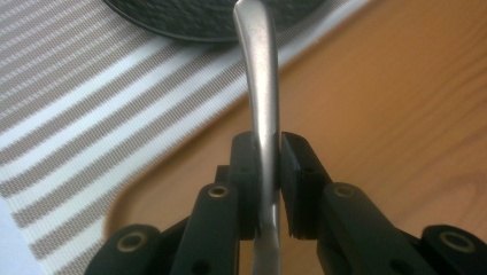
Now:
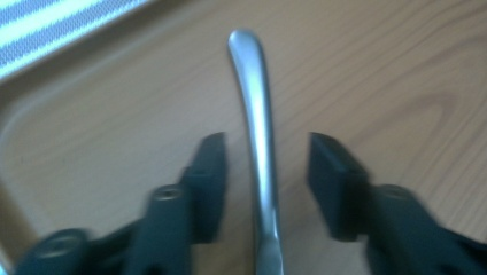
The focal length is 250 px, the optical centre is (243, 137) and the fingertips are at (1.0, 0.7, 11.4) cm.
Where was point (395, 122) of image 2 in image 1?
[432, 200]
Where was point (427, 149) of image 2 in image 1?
[462, 225]
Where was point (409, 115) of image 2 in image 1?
[445, 194]
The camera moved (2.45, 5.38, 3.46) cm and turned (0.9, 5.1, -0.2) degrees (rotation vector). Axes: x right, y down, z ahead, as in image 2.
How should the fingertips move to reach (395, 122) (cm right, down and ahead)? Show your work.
Same point in image 1: (432, 200)
Lens distortion: small
With the camera's turn undone = (432, 200) rotated by (-0.9, -5.1, 0.2) degrees = (400, 201)
Shift in y = 201 - 122 = 79 px
Pixels from centre = 201 - 137 = 64 px
Depth = (focal length · move down - pixels from centre · move ahead) / shift = (250 · 5.38 - 64 · 3.46) / 79 = (1345 - 221.44) / 79 = 1123.56 / 79 = 14.2 cm
Right of the camera = (x - centre x) · depth / focal length = (395 - 243) · 14.2 / 250 = 8.6 cm
Down from the camera = (y - centre y) · depth / focal length = (122 - 137) · 14.2 / 250 = -0.9 cm
Offset = (right, down, depth) - fingertips = (8.6, -0.9, 14.2) - (1.0, 0.7, 11.4) = (7.6, -1.6, 2.8) cm
Between the fingers? no
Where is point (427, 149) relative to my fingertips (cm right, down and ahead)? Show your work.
Same point in image 1: (462, 225)
Lens distortion: small
With the camera's turn undone = (462, 225) rotated by (-0.9, -5.1, 0.2) degrees = (426, 224)
Shift in y = 224 - 149 = 75 px
Pixels from centre = 224 - 137 = 87 px
Depth = (focal length · move down - pixels from centre · move ahead) / shift = (250 · 5.38 - 87 · 3.46) / 75 = (1345 - 301.02) / 75 = 1043.98 / 75 = 13.9 cm
Right of the camera = (x - centre x) · depth / focal length = (427 - 243) · 13.9 / 250 = 10.2 cm
Down from the camera = (y - centre y) · depth / focal length = (149 - 137) · 13.9 / 250 = 0.7 cm
Offset = (right, down, depth) - fingertips = (10.2, 0.7, 13.9) - (1.0, 0.7, 11.4) = (9.2, 0.0, 2.5) cm
Between the fingers? no
